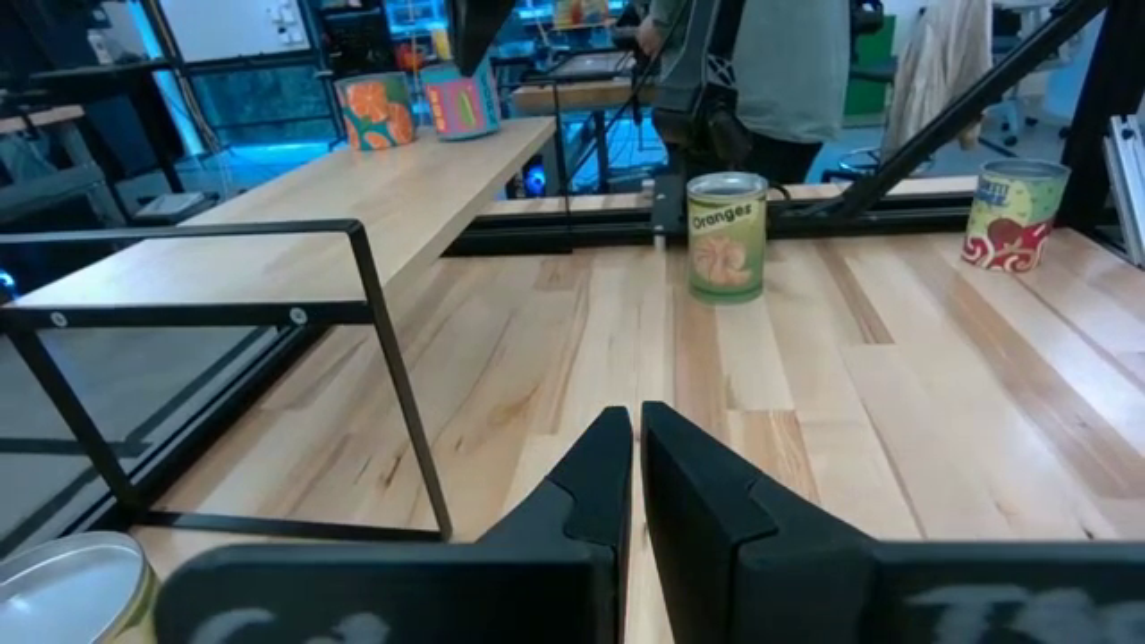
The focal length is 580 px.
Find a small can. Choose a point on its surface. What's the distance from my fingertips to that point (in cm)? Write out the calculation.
Where the fingertips would meet: at (632, 428), depth ≈ 11.0 cm
Small can: at (725, 194), depth ≈ 47.7 cm
Ahead = object depth − fingertip depth = 47.7 − 11.0 = 36.7 cm
Right of the fingertips ≈ 11.1 cm
Down from the fingertips ≈ -12.9 cm
Distance = √(ahead² + right² + down²) = √(36.7² + 11.1² + (-12.9)²) = 40.5 cm
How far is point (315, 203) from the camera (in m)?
0.383
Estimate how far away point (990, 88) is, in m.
0.534
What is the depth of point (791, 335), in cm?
45.9
